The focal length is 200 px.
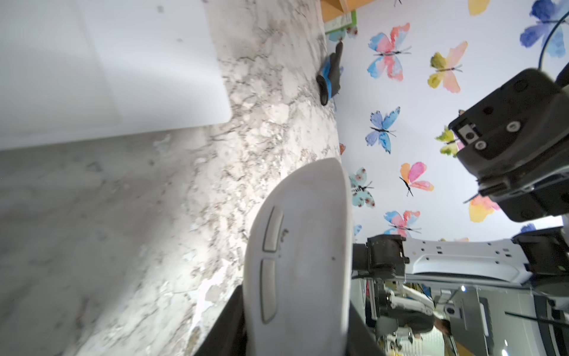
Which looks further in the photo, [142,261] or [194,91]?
[194,91]

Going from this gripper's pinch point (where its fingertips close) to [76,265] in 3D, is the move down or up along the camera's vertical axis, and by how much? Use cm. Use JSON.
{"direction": "up", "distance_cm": 1.7}

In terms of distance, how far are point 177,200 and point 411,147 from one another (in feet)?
2.401

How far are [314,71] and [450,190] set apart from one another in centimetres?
56.9

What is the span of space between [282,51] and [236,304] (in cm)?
32.2

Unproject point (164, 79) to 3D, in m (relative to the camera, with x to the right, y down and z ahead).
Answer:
(-0.072, -0.056, 0.117)

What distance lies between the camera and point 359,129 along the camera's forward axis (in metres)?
0.714

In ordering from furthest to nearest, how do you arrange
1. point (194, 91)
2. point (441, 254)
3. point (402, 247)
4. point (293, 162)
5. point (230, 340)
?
point (402, 247)
point (441, 254)
point (293, 162)
point (194, 91)
point (230, 340)

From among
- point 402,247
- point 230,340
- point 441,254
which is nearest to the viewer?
point 230,340

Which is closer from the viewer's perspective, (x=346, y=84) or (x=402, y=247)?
(x=402, y=247)

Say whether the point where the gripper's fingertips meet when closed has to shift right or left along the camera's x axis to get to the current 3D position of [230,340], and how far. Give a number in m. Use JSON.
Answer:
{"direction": "left", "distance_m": 0.018}

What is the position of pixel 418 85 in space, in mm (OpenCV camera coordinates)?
(407, -278, 619)

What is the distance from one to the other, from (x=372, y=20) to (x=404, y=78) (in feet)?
0.642

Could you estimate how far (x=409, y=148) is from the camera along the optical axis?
668 mm

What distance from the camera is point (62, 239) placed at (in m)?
0.081

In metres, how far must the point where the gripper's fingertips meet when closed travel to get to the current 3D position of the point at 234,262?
0.089

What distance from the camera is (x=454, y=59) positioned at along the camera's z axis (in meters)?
0.572

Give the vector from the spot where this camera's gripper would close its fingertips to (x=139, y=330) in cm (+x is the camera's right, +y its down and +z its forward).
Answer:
(-7.7, 2.2, 0.8)

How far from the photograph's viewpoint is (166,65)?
4.69 inches

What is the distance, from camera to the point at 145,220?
10.9 cm

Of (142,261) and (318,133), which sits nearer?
(142,261)

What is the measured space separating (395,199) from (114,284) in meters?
0.786

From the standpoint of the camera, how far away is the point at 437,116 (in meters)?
0.619

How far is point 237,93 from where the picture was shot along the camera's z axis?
0.194 metres

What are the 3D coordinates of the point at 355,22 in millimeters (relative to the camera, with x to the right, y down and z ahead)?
(218, -479, 640)

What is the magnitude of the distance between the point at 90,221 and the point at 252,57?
0.206 m

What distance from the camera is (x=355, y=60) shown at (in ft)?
2.189
